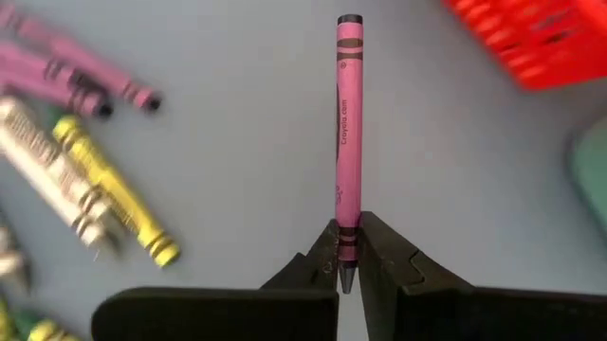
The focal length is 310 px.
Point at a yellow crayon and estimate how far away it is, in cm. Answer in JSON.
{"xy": [72, 137], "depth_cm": 13.6}
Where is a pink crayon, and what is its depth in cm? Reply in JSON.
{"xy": [85, 100], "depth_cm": 13.8}
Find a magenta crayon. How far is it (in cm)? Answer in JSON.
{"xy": [351, 20], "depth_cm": 8.8}
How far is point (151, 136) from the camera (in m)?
0.143
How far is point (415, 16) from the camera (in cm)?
15.2
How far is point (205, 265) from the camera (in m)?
0.139
